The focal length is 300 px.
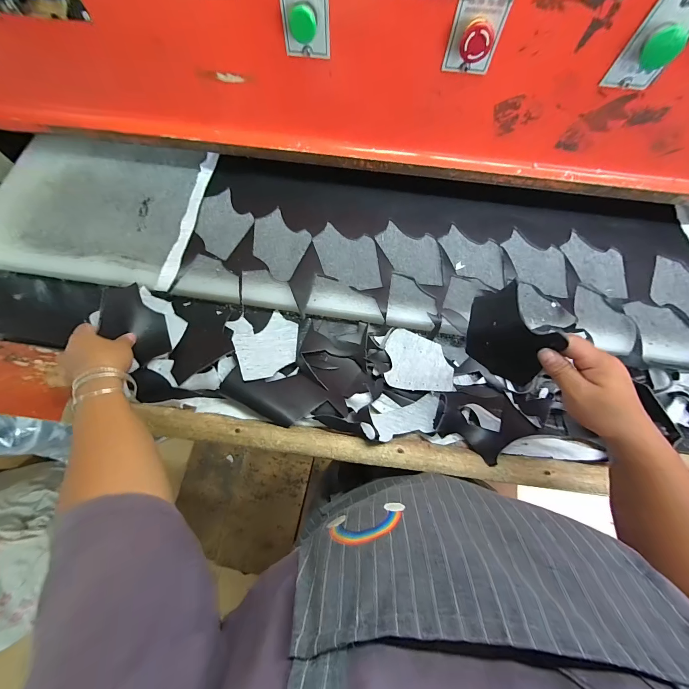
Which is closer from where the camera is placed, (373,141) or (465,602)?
(465,602)

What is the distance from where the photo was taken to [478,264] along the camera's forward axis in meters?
0.54

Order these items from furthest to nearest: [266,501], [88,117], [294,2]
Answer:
[266,501] → [88,117] → [294,2]

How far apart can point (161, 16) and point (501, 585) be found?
68.9cm

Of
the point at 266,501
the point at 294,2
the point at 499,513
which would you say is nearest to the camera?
the point at 499,513

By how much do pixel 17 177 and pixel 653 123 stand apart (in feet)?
3.57

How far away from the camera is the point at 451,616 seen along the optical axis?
0.17 metres

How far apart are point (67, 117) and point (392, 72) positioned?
568 millimetres

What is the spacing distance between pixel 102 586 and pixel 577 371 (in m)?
0.46

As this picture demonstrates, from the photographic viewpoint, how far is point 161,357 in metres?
0.48

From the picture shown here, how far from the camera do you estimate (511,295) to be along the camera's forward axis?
0.34 meters

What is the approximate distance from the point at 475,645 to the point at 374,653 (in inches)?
2.07

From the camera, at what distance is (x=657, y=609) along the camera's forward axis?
0.566ft

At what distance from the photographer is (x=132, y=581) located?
0.24 metres

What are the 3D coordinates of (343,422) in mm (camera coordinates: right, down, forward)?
(-1, 112, 434)

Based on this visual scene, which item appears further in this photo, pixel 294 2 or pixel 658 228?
pixel 658 228

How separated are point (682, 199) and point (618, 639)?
69.7 cm

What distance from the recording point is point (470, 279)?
0.53 m

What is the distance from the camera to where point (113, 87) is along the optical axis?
0.48 metres

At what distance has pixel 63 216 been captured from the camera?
0.55 m

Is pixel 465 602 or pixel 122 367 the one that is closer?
pixel 465 602

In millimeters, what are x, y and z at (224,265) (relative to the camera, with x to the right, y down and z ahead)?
(-211, -139, 528)

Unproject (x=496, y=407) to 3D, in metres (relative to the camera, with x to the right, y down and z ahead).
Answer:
(0.240, 0.099, 0.477)
